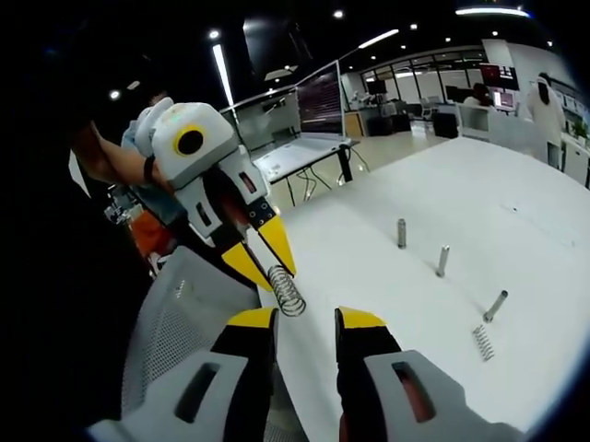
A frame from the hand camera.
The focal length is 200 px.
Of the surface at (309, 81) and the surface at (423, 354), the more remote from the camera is the surface at (309, 81).
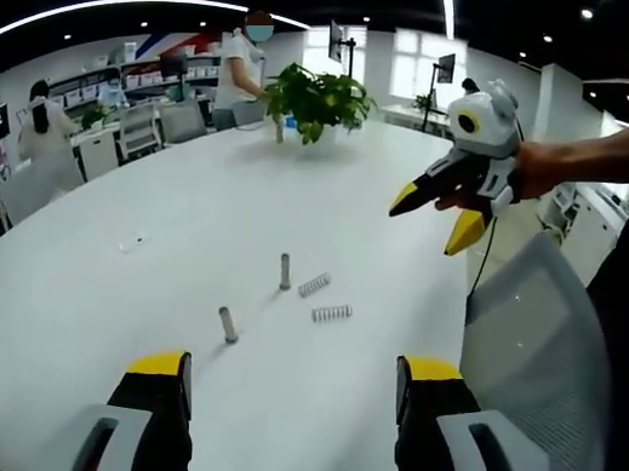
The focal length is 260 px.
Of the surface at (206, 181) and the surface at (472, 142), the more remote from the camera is the surface at (206, 181).
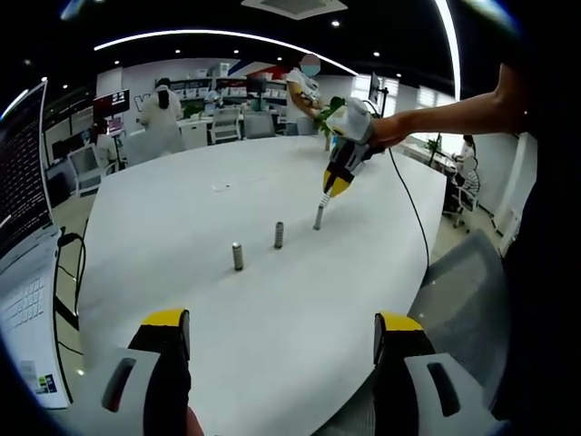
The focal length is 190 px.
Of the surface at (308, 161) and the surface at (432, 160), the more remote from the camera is the surface at (432, 160).
